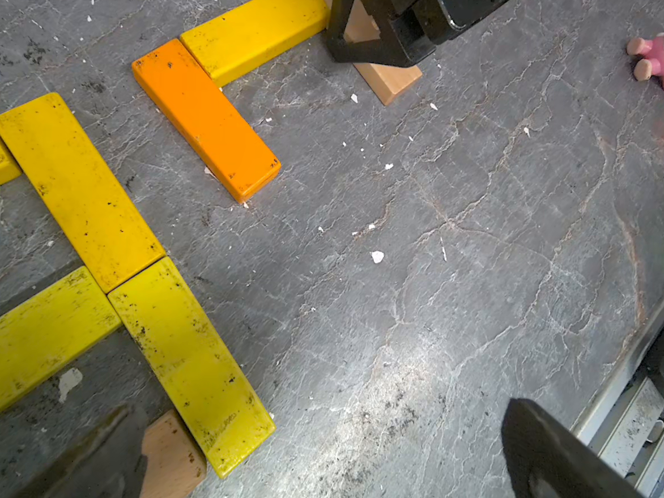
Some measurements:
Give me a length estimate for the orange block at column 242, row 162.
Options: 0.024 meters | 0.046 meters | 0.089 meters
0.089 meters
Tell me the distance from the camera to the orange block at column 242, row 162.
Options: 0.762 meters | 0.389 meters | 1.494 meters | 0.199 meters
0.199 meters
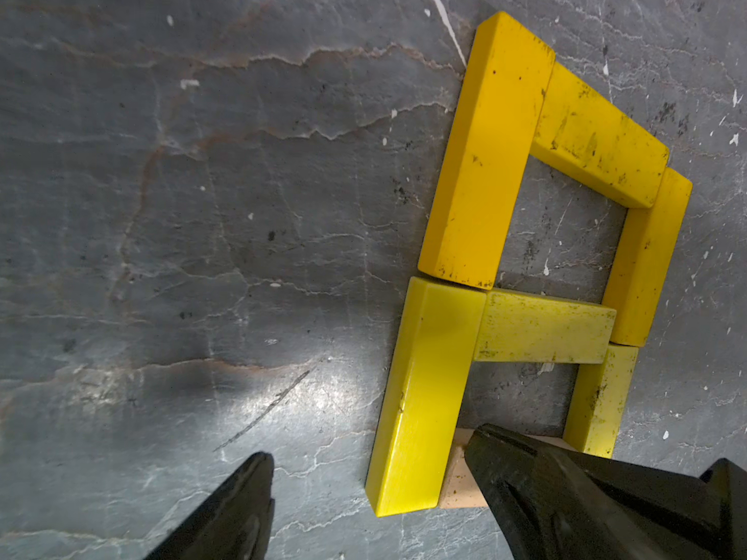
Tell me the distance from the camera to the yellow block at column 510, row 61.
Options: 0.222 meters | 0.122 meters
0.122 meters
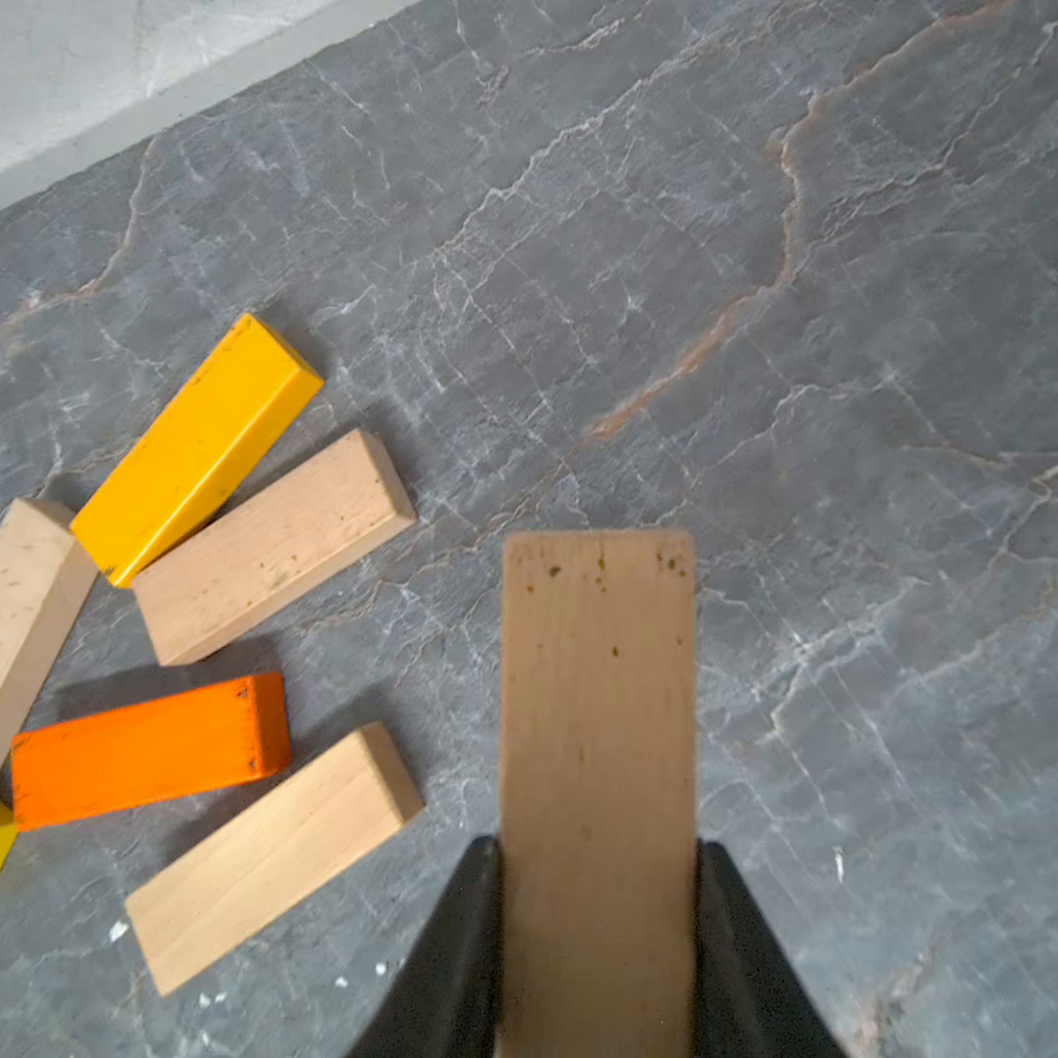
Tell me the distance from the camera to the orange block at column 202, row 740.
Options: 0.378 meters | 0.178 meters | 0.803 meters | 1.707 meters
0.178 meters
